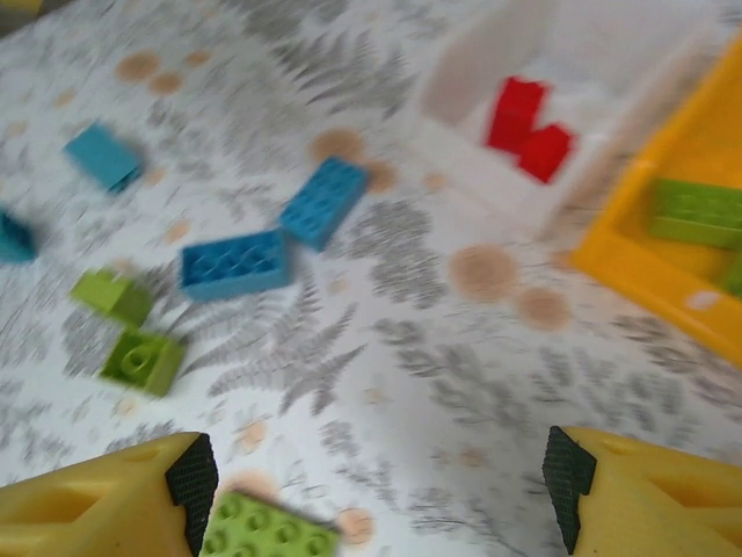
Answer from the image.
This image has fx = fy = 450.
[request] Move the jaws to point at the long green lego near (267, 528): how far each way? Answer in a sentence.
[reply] Before approaching the long green lego near (267, 528), the arm must first move 2.1 inches left and 5.2 inches down.
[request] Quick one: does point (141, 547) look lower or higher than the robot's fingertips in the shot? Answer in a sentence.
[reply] In the shot, point (141, 547) appears lower than the robot's fingertips.
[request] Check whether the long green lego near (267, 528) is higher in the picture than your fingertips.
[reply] No.
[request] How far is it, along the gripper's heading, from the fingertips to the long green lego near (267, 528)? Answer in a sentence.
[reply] Along the gripper's pointing direction, the long green lego near (267, 528) lies ahead of the fingertips by 3.1 inches.
